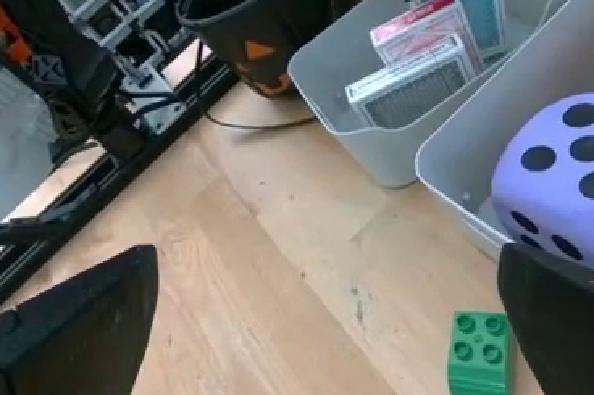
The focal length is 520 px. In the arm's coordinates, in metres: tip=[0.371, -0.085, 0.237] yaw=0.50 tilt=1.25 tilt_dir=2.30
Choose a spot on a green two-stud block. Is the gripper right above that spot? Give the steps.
Green two-stud block: at (480, 363)
Where the gripper would land: below the picture
Offset right in the picture ≈ -0.017 m
Offset up in the picture ≈ 0.071 m
Picture right, in the arm's axes = (cos(yaw), sin(yaw)) = (cos(0.50), sin(0.50)) = (0.878, 0.479)
Picture up, in the arm's axes = (-sin(yaw), cos(yaw)) = (-0.479, 0.878)
Move = offset right · picture right + offset up · picture up = -0.017 · (0.878, 0.479) + 0.071 · (-0.479, 0.878) = (-0.049, 0.054) m
Target = tip + move = (0.371, -0.085) + (-0.049, 0.054) = (0.322, -0.031) m
Distance to move = √((-0.049)² + 0.054²) = 0.073 m
Lined up (within 0.02 m)? 0.073 ≥ 0.02, so no
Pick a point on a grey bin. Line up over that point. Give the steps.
Grey bin: at (336, 58)
Where the gripper would land: below the picture
Offset right in the picture ≈ -0.050 m
Offset up in the picture ≈ 0.341 m
Picture right, in the arm's axes = (cos(yaw), sin(yaw)) = (cos(0.50), sin(0.50)) = (0.878, 0.479)
Picture up, in the arm's axes = (-sin(yaw), cos(yaw)) = (-0.479, 0.878)
Move = offset right · picture right + offset up · picture up = -0.050 · (0.878, 0.479) + 0.341 · (-0.479, 0.878) = (-0.207, 0.275) m
Target = tip + move = (0.371, -0.085) + (-0.207, 0.275) = (0.164, 0.190) m
Distance to move = √((-0.207)² + 0.275²) = 0.344 m
Lined up to begin with (within 0.02 m)? 0.344 ≥ 0.02, so no
